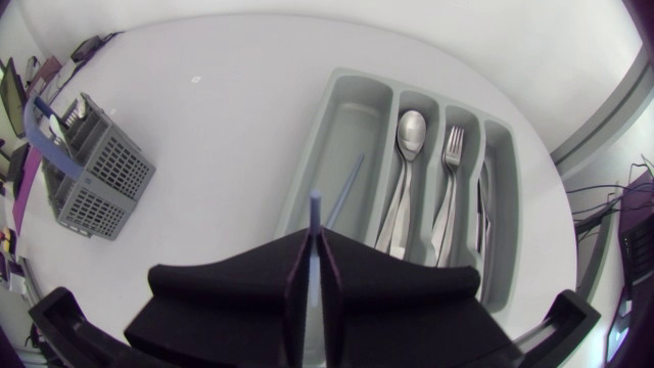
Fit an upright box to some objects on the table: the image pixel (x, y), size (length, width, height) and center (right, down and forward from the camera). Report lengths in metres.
- gray cutlery tray: [359, 112], [0.295, 0.248, 0.058], [0.118, 0.002, 0.255] m

